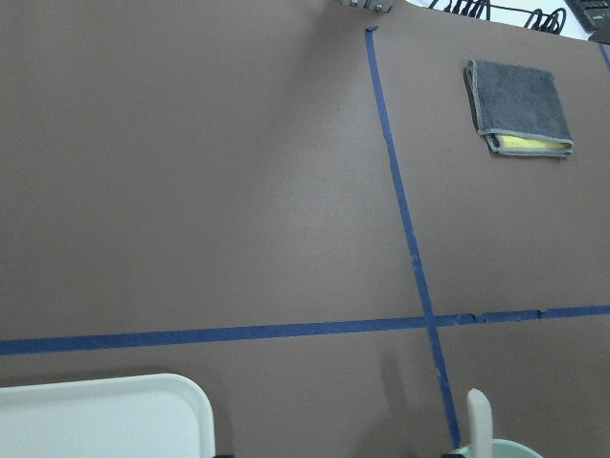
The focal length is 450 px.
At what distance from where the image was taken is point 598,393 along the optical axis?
1.403 ft

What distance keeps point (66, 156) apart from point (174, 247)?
115 millimetres

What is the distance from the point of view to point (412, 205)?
445 mm

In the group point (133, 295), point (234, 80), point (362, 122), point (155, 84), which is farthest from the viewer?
point (362, 122)

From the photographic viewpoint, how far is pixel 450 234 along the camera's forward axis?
44.6 centimetres

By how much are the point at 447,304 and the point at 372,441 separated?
14.2cm

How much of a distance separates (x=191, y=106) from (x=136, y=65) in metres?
0.063

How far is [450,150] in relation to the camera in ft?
1.604

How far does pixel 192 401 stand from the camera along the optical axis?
0.317m

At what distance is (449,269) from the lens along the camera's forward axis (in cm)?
43.0

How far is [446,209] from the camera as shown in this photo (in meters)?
0.457

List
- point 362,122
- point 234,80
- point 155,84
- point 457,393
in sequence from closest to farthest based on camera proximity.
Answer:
point 457,393 < point 155,84 < point 234,80 < point 362,122

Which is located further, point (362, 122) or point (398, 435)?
point (362, 122)

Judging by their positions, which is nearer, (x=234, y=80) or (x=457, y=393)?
(x=457, y=393)

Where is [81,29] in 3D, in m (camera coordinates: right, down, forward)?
(-0.204, -0.183, 0.408)

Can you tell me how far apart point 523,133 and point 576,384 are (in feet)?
0.907

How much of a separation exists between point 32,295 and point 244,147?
20.9 cm

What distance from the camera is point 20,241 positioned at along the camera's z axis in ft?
1.071

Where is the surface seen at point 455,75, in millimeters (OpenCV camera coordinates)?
(181, -185, 538)

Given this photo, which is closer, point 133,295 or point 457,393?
point 133,295

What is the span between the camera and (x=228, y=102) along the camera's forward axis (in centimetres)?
42.6

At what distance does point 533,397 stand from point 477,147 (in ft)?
0.872

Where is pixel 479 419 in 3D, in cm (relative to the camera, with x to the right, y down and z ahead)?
(12.1, 13.2, 30.8)
